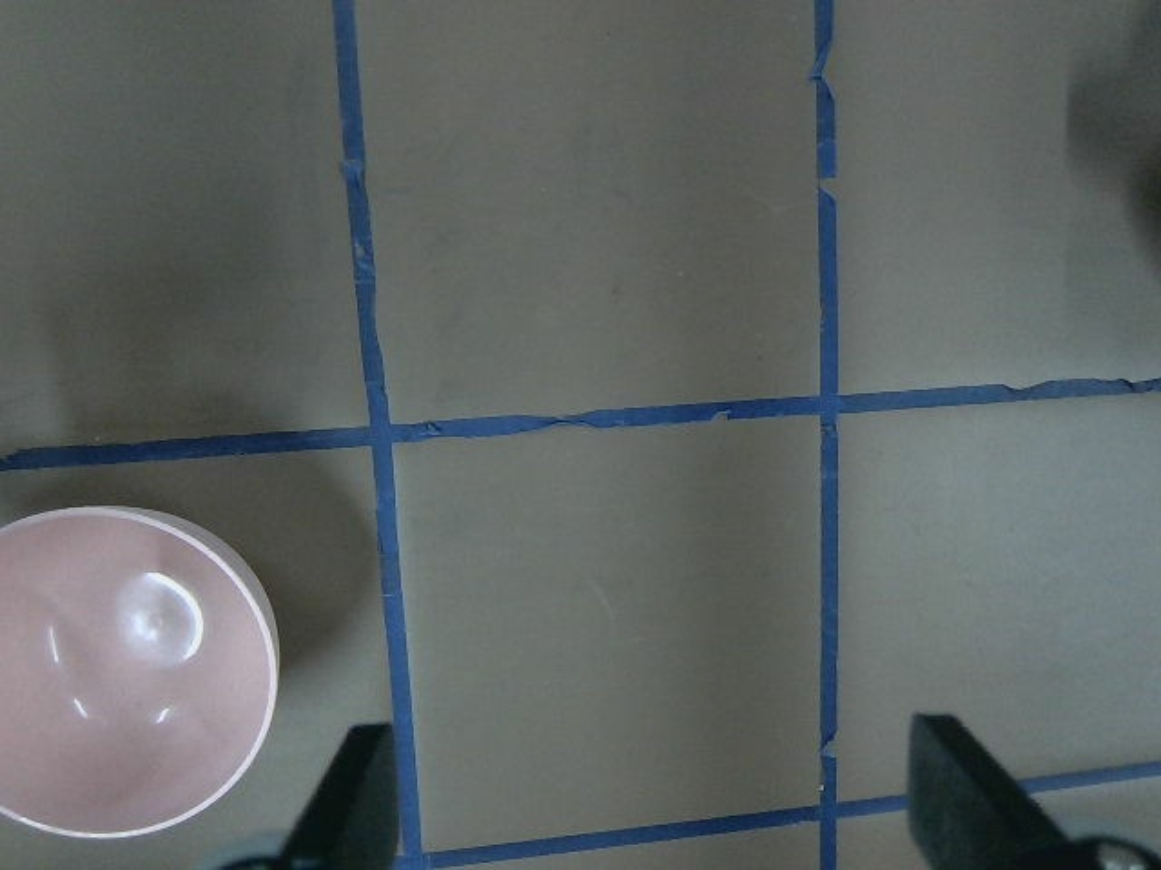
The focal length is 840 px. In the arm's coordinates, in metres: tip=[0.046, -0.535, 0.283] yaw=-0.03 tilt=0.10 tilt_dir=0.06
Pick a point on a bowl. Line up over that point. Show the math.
Bowl: at (138, 635)
Going straight down, the gripper lands at: (554, 503)
Error right in the picture ≈ -0.209 m
Error up in the picture ≈ -0.059 m
Picture right, in the arm's axes = (cos(yaw), sin(yaw)) = (cos(-0.03), sin(-0.03)) = (1.000, -0.030)
Picture up, in the arm's axes = (-sin(yaw), cos(yaw)) = (0.030, 1.000)
Move = error right · picture right + error up · picture up = -0.209 · (1.000, -0.030) + (-0.059) · (0.030, 1.000) = (-0.211, -0.053) m
Goal = tip + move = (0.046, -0.535) + (-0.211, -0.053) = (-0.165, -0.588) m
Distance to move = √((-0.211)² + (-0.053)²) = 0.218 m
Lined up already (within 0.02 m)? 0.218 ≥ 0.02, so no
